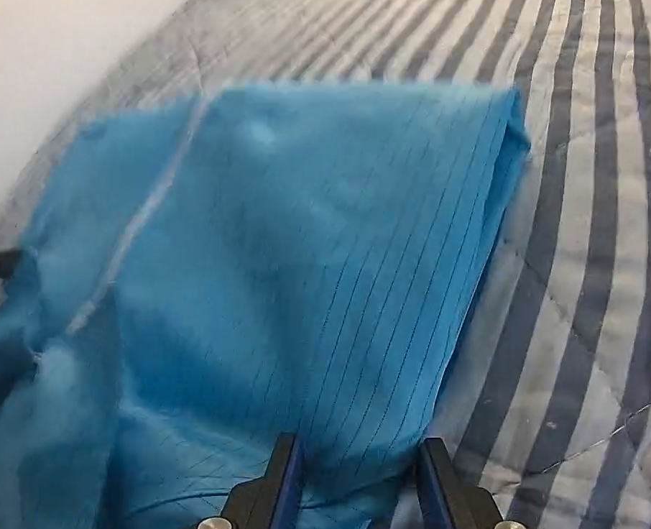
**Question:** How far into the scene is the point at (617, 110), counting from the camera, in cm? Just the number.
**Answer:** 19.0

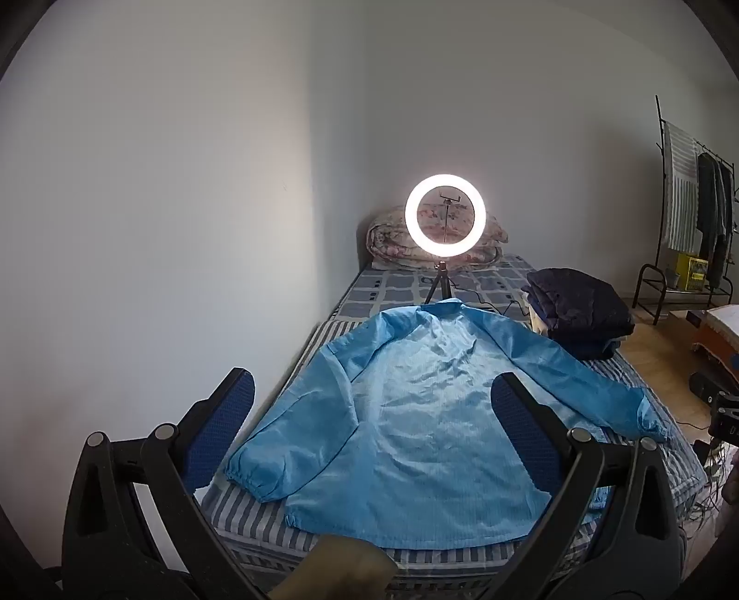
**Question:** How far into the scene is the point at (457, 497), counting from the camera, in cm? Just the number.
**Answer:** 41.0

